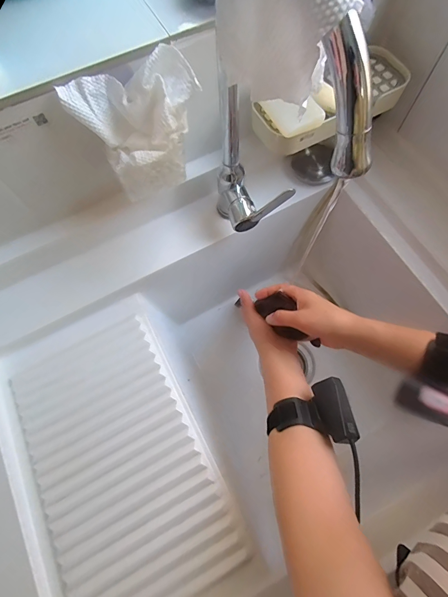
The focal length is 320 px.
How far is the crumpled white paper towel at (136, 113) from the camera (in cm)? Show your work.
Edge pixels: (96, 74), (147, 197)
Real span: about 16.2 cm
Apparent span = sqrt((147 - 96)^2 + (197 - 74)^2) = 133 px
Distance = focal length * real span / apparent span = 320 * 16.2 / 133 = 39.0 cm
